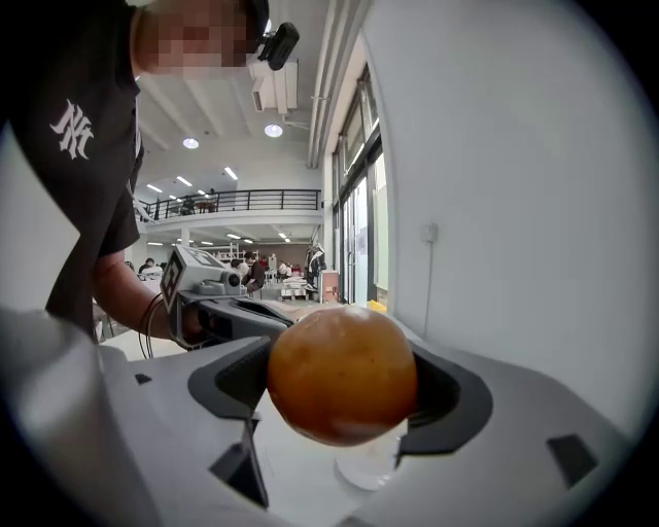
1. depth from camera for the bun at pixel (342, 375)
0.2 ft.
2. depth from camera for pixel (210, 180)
13.6 ft.
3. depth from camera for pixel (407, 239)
2.9 ft.
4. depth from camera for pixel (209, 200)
14.3 ft.
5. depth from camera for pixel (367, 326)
0.2 ft.
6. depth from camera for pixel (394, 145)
3.0 ft.
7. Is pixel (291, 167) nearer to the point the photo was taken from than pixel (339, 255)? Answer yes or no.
No.
